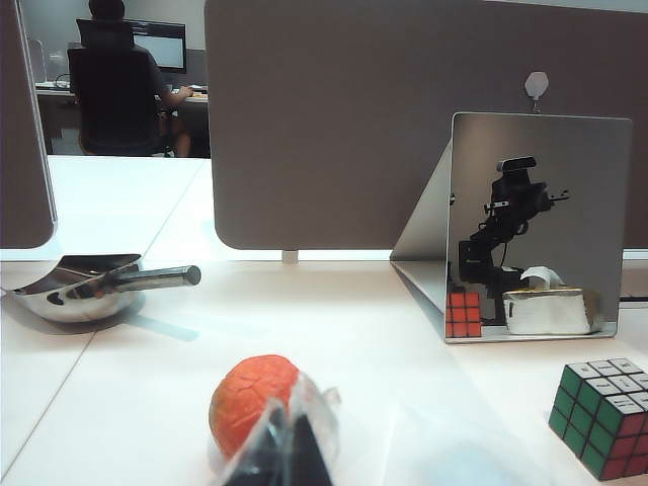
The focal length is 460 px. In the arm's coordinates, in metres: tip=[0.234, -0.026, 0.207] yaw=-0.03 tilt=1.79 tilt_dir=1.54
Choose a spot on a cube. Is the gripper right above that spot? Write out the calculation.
Cube: at (599, 410)
Spot straight below the gripper: below the picture
Error right in the picture ≈ 0.193 m
Error up in the picture ≈ 0.192 m
Picture right, in the arm's axes = (cos(yaw), sin(yaw)) = (cos(-0.03), sin(-0.03)) = (1.000, -0.030)
Picture up, in the arm's axes = (-sin(yaw), cos(yaw)) = (0.030, 1.000)
Move = error right * picture right + error up * picture up = 0.193 * (1.000, -0.030) + 0.192 * (0.030, 1.000) = (0.199, 0.186) m
New position = tip + move = (0.234, -0.026) + (0.199, 0.186) = (0.433, 0.160) m
Length of the move = sqrt(0.199^2 + 0.186^2) = 0.272 m
Lined up (within 0.02 m)? 0.272 >= 0.02, so no
